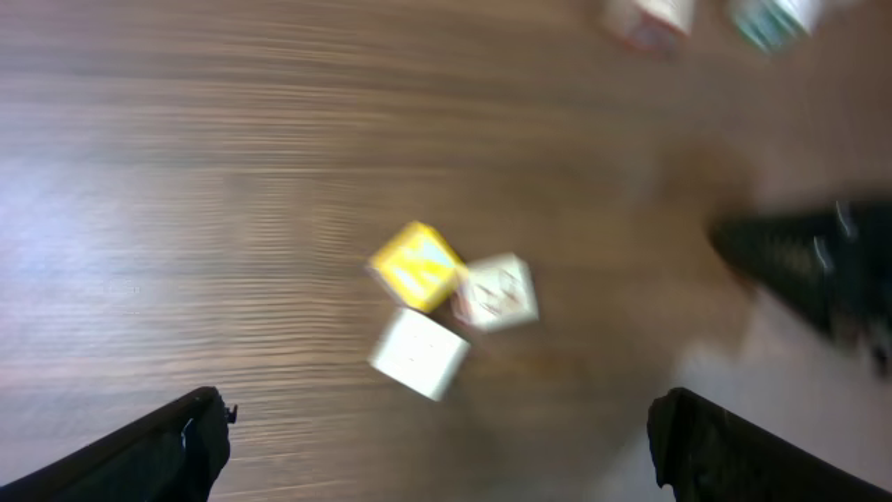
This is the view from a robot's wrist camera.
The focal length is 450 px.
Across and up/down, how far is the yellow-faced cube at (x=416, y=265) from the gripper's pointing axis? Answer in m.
Move 0.013 m to the left and 0.023 m down.
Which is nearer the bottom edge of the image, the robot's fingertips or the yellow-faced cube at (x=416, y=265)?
The robot's fingertips are nearer the bottom of the image than the yellow-faced cube at (x=416, y=265).
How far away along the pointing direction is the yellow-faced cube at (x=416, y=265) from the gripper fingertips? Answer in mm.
110 mm.
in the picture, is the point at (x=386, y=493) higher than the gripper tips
No.
